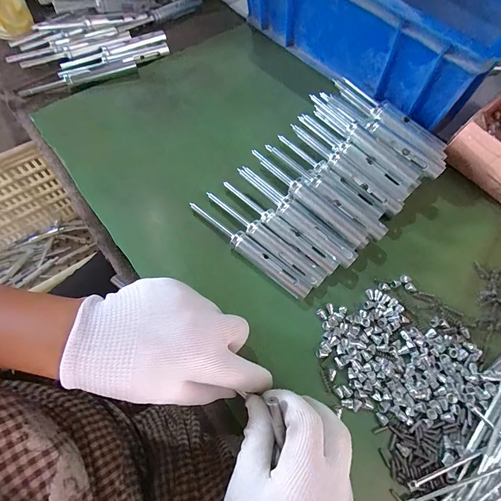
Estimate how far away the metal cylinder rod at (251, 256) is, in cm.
29.9
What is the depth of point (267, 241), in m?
0.296
